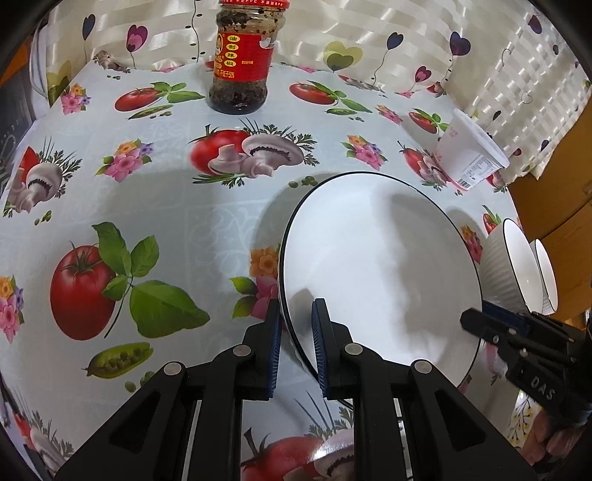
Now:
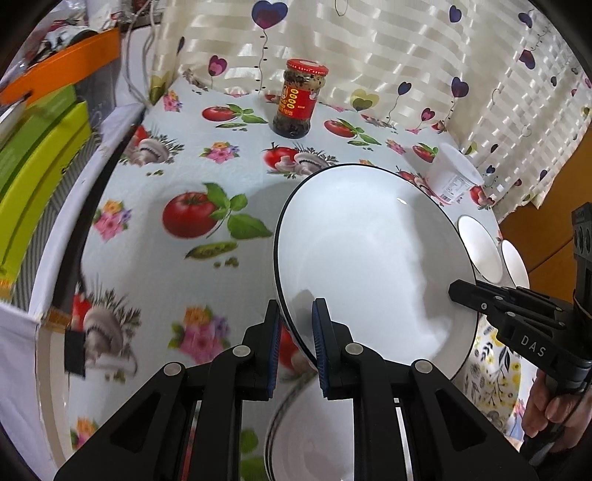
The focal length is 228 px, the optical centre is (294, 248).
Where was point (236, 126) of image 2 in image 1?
[157, 111]
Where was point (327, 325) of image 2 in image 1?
on the gripper
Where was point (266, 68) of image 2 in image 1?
[202, 27]
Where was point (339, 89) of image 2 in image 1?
[308, 44]
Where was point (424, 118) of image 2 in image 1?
[418, 79]
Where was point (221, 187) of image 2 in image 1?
[118, 228]
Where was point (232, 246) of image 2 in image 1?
[145, 352]
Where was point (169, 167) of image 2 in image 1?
[59, 203]
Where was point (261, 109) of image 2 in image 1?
[197, 81]
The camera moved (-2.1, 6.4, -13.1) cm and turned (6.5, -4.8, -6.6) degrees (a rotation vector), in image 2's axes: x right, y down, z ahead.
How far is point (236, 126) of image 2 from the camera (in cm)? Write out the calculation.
In image 1: (157, 111)
Lens distortion: too large to triangulate
Depth ≈ 34.9 cm
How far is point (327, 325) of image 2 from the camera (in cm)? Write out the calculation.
In image 1: it moves with the camera, so can't triangulate
Depth ≈ 9.4 cm
